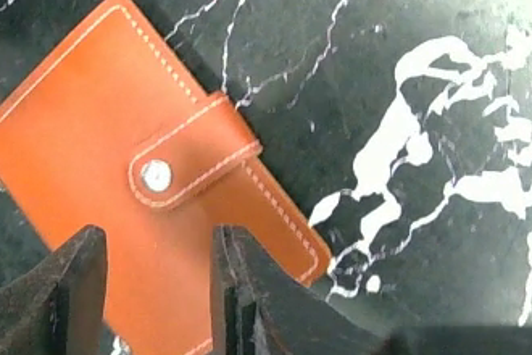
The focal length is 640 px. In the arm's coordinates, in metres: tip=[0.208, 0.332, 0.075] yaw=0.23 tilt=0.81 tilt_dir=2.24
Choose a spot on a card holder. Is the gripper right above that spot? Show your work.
Card holder: pixel (110, 141)
Going straight down, the gripper lands at: (218, 199)
Offset right in the picture ≈ -0.035 m
Offset up in the picture ≈ 0.016 m
Picture right, in the arm's axes = (cos(yaw), sin(yaw)) = (cos(0.23), sin(0.23)) = (0.974, 0.228)
Picture up, in the arm's axes = (-sin(yaw), cos(yaw)) = (-0.228, 0.974)
Move = offset right × picture right + offset up × picture up = -0.035 × (0.974, 0.228) + 0.016 × (-0.228, 0.974) = (-0.038, 0.008) m
Target = tip + move = (0.208, 0.332) + (-0.038, 0.008) = (0.170, 0.340) m
Distance to move = √((-0.038)² + 0.008²) = 0.039 m
Lined up (within 0.02 m)? 0.039 ≥ 0.02, so no
